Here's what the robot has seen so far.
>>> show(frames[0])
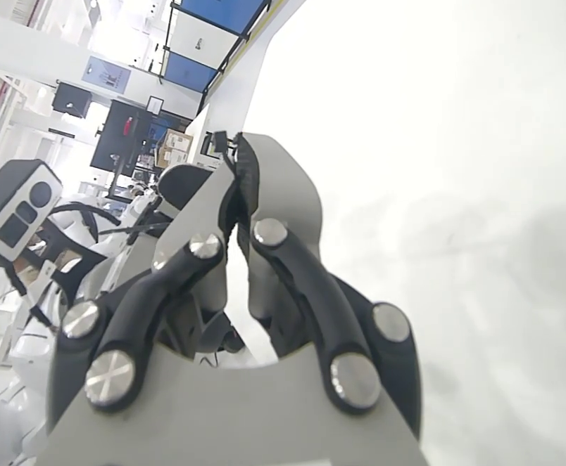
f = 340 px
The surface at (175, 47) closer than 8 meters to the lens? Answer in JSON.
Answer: {"estimate": true}
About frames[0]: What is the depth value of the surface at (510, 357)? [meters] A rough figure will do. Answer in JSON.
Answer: {"estimate_m": 0.2}
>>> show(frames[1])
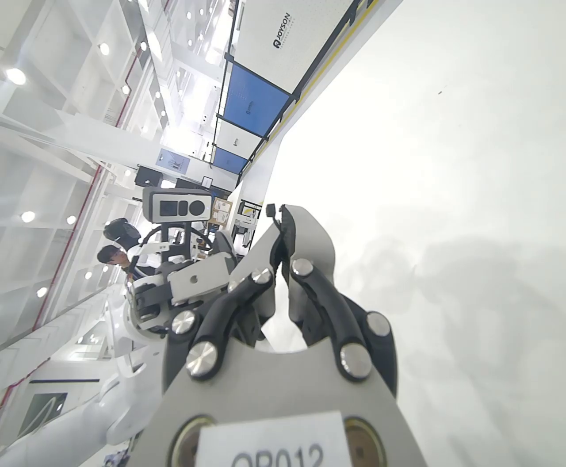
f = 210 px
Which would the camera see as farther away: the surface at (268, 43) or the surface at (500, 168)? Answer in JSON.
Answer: {"estimate": "surface at (268, 43)"}
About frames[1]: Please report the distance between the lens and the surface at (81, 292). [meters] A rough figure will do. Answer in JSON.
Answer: {"estimate_m": 5.9}
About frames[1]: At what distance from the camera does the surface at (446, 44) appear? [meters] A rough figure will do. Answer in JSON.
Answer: {"estimate_m": 0.2}
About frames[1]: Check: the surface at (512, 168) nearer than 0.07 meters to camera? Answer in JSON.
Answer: {"estimate": false}
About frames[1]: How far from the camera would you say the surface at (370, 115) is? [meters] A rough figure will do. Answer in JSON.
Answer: {"estimate_m": 0.3}
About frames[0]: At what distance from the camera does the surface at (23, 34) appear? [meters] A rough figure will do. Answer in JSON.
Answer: {"estimate_m": 3.7}
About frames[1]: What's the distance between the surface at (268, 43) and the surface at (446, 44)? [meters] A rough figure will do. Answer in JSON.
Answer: {"estimate_m": 2.8}
